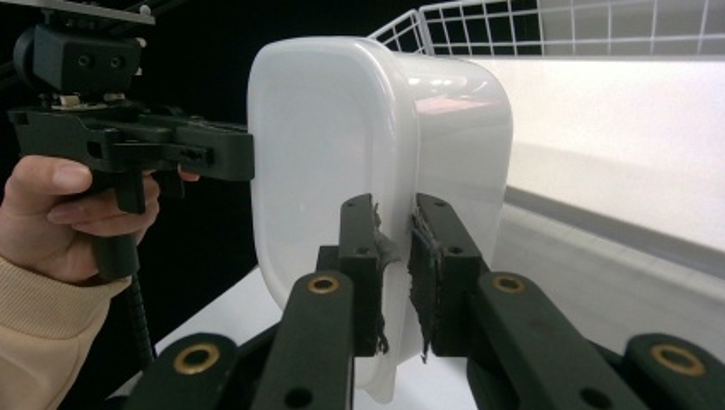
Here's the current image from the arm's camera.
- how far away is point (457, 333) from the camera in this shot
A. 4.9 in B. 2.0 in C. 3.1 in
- C
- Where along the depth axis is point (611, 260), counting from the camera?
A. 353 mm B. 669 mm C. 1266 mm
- A
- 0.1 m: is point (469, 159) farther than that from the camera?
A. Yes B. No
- A
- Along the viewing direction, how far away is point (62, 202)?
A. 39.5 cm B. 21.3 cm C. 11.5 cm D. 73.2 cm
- B
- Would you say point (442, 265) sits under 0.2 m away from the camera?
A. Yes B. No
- A
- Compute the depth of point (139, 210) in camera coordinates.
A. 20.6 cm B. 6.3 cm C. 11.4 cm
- A
